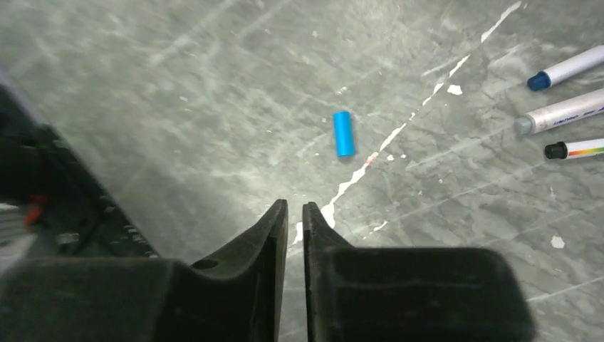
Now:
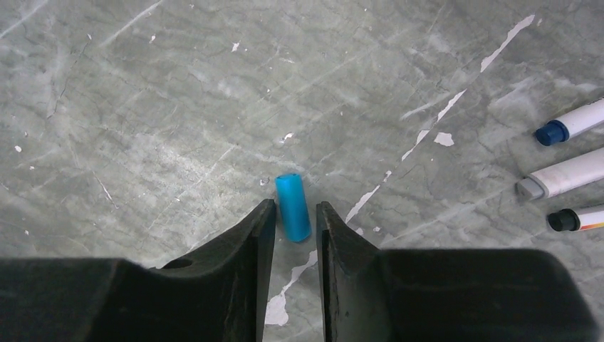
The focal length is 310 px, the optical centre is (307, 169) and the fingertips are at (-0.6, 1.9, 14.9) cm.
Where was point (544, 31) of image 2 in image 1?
[529, 12]
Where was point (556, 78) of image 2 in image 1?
[542, 44]
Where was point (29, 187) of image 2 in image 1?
[184, 122]
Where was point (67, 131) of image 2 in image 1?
[211, 87]
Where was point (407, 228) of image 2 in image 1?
[427, 156]
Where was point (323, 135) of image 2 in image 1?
[367, 87]
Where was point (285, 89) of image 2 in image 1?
[344, 58]
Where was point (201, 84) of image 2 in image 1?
[292, 57]
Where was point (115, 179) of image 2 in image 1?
[233, 117]
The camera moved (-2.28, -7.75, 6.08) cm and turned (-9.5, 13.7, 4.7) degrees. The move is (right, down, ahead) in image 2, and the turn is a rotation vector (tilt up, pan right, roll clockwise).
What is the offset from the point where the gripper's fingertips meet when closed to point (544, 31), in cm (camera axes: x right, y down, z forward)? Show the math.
Match in image 1: (529, 12)
Lens distortion: small
Corrected for the turn = (529, 12) rotated by (9.5, -13.7, -4.7) degrees = (433, -48)
Disparity in x = 433 − 544 = -111 px
Pixels from centre = 433 − 307 = 126 px
Depth = (focal length × move right − pixels from centre × move ahead) ÷ disparity = (310 × (-2.28) − 126 × 6.08) ÷ (-111) = (-706.8 − 766.08) ÷ (-111) = -1472.88 ÷ (-111) = 13.3 cm
Right of the camera ≈ 10.3 cm
Down from the camera ≈ -6.0 cm
Offset = (right, down, depth) − fingertips = (10.3, -6.0, 13.3) − (-0.6, 1.9, 14.9) = (10.9, -7.9, -1.6) cm
Is that point where the fingertips would close? no
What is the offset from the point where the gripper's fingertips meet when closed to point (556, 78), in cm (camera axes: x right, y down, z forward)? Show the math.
Match in image 1: (542, 44)
Lens distortion: small
Corrected for the turn = (542, 44) rotated by (9.5, -13.7, -4.7) degrees = (443, -14)
Disparity in x = 443 − 556 = -113 px
Pixels from centre = 443 − 307 = 136 px
Depth = (focal length × move right − pixels from centre × move ahead) ÷ disparity = (310 × (-2.28) − 136 × 6.08) ÷ (-113) = (-706.8 − 826.88) ÷ (-113) = -1533.68 ÷ (-113) = 13.6 cm
Right of the camera ≈ 11.1 cm
Down from the camera ≈ -4.0 cm
Offset = (right, down, depth) − fingertips = (11.1, -4.0, 13.6) − (-0.6, 1.9, 14.9) = (11.7, -5.9, -1.3) cm
Is that point where the fingertips would close? no
